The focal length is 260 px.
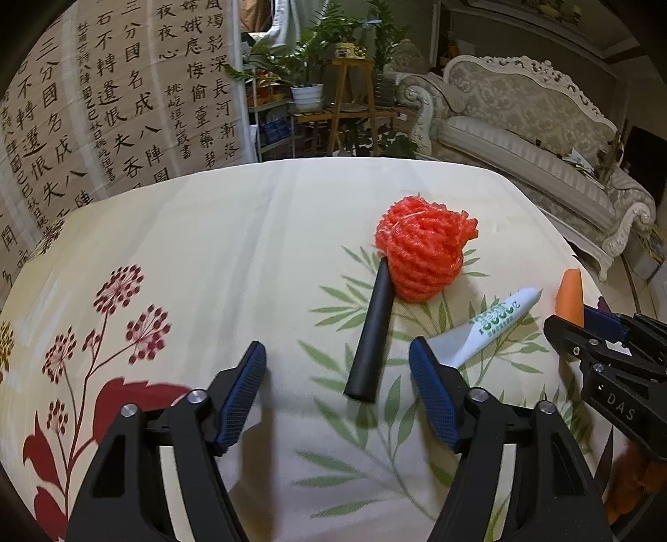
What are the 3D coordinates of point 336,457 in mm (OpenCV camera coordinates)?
(0, 80, 95)

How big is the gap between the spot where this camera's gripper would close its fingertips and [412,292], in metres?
0.05

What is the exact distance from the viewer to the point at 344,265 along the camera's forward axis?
17.3cm

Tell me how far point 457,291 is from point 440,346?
48mm

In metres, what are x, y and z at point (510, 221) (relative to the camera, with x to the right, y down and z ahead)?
(0.181, -0.061, 0.217)

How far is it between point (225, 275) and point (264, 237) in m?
0.04

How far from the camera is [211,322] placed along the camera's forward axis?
140 mm

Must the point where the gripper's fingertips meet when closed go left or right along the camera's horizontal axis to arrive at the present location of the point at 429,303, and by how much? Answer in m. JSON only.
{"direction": "right", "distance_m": 0.058}

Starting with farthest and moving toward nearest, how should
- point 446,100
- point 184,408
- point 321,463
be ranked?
point 446,100 → point 321,463 → point 184,408

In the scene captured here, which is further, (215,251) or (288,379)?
(215,251)

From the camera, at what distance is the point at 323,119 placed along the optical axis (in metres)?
1.02

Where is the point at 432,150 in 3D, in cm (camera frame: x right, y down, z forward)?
(60.8, -82.1, 139.6)

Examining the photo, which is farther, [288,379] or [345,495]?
[288,379]

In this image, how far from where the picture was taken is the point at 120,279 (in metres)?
0.16

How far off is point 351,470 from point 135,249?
24.5cm

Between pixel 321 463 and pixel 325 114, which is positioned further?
pixel 325 114

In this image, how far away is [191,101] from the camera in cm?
63.2

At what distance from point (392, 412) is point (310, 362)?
0.160ft

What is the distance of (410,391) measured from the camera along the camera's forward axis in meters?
0.12

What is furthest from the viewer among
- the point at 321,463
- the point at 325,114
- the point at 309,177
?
the point at 325,114

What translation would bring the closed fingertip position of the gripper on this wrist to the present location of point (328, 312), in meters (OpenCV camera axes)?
(-0.005, -0.016, 0.017)

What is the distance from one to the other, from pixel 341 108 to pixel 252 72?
47.7 centimetres

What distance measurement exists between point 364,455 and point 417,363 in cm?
4.9

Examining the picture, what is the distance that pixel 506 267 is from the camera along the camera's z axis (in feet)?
0.57

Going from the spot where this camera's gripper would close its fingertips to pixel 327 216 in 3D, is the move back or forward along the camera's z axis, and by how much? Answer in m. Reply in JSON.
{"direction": "forward", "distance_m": 0.079}

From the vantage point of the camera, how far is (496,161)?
1.15 m

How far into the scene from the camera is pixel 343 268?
0.560 feet
